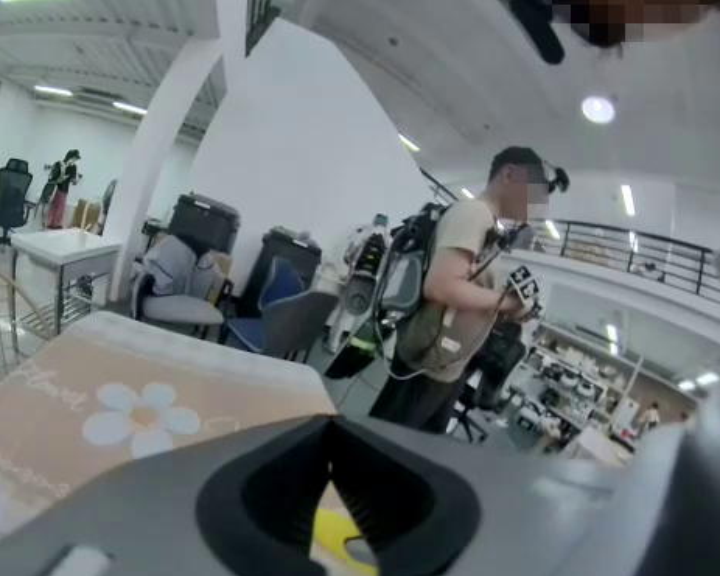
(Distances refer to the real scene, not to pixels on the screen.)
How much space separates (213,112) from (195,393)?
182.93 inches

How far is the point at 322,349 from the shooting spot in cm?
262.2

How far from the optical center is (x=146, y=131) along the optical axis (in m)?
1.129

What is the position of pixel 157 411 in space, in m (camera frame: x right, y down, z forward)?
(-0.311, 0.196, 0.257)

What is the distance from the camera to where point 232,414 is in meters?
0.345

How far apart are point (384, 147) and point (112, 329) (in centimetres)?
350.2

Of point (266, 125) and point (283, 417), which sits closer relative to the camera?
point (283, 417)

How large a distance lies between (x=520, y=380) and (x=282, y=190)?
4944 mm

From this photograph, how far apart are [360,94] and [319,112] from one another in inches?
26.67

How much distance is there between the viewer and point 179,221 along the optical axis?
61.44 inches

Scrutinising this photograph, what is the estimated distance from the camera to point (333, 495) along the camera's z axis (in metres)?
0.283

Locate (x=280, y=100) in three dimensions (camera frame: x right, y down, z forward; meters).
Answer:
(-0.863, -2.265, 2.278)

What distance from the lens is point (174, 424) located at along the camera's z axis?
257 mm

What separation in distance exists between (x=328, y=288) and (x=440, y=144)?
23.249 ft

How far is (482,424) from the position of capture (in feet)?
8.277

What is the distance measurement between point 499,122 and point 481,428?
6.902 m

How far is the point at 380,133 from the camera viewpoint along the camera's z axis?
2947 millimetres

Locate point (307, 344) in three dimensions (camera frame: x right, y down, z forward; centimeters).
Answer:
(-30.6, 33.5, 132.3)

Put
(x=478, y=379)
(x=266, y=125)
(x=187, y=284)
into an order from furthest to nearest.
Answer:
(x=266, y=125) > (x=478, y=379) > (x=187, y=284)

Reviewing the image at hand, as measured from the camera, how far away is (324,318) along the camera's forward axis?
4.160ft

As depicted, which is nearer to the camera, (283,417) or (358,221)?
(283,417)

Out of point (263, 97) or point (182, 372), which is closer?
point (182, 372)

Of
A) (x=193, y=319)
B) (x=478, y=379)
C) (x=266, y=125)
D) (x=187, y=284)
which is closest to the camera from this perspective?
(x=193, y=319)
